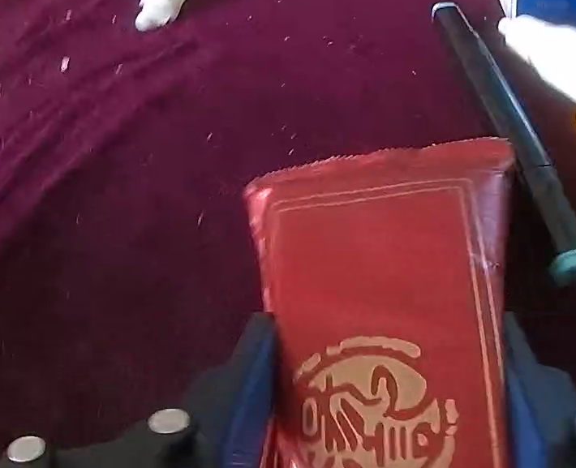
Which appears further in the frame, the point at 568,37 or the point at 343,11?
the point at 343,11

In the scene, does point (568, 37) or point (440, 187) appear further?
point (568, 37)

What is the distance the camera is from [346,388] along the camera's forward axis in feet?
0.327

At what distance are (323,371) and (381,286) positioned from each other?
2.3cm

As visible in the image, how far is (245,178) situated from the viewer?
192 mm

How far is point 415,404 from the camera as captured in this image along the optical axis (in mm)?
93

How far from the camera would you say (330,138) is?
19.3 cm

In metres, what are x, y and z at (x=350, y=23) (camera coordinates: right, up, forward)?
(0.030, 0.108, 0.238)

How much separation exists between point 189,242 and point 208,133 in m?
0.056

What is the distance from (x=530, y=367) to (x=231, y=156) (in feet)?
0.475

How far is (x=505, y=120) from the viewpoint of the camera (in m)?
0.153

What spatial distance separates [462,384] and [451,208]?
0.134ft

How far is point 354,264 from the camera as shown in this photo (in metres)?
0.113

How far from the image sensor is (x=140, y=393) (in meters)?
0.151

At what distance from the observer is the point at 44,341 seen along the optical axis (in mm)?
173

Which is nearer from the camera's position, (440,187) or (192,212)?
(440,187)

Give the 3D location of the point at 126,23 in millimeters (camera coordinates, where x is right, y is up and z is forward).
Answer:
(-114, 137, 303)
